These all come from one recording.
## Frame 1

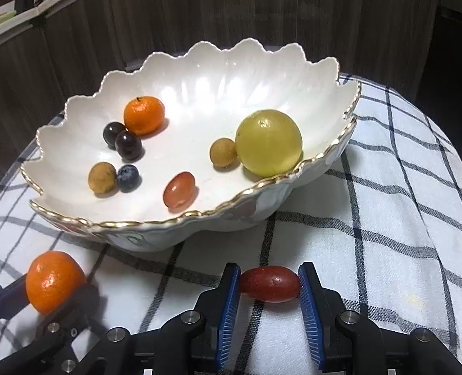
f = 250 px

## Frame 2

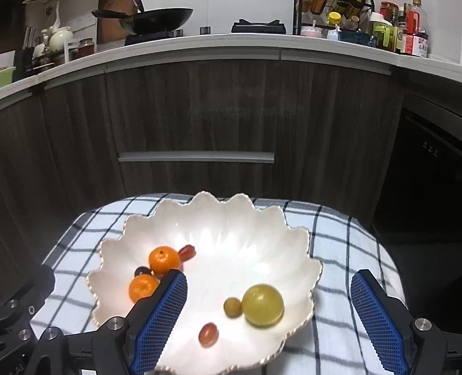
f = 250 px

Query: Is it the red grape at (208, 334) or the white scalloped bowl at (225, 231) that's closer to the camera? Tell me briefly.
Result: The red grape is the nearer one.
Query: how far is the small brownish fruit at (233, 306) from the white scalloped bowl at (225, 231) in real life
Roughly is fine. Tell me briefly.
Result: They're about 0.14 m apart.
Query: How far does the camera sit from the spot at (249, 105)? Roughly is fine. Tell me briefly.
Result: I'd say 0.75 m.
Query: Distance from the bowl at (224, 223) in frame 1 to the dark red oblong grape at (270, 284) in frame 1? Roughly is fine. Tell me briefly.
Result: Best guess: 0.03 m.
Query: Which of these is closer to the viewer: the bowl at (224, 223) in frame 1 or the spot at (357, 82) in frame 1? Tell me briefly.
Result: The bowl at (224, 223) in frame 1, it seems.
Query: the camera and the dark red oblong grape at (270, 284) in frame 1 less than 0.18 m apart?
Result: yes
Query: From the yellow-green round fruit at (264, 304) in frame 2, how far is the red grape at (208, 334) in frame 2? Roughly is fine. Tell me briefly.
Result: I'd say 0.07 m.
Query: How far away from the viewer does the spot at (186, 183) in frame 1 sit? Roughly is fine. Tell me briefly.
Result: The depth is 0.17 m.
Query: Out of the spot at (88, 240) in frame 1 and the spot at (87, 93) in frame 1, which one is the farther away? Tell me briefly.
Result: Probably the spot at (87, 93) in frame 1.
